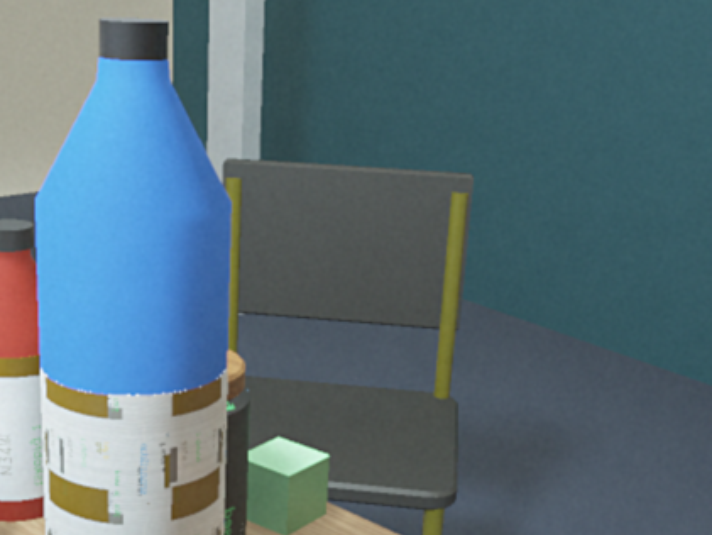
The bottle at x=136, y=347: less than 30 centimeters from camera? Return JSON.
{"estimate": false}
What's the spatial distance between the block at x=286, y=486 and the bottle at x=136, y=347, in centimetres? Return JSON.
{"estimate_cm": 23.1}
Which one is deeper in the image, the spot at pixel x=149, y=523 or the block at x=286, y=486? Return JSON.
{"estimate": "block at x=286, y=486"}
Does the spot at pixel x=163, y=430 or the spot at pixel x=418, y=479 sit farther from the camera? Return JSON.
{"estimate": "spot at pixel x=418, y=479"}
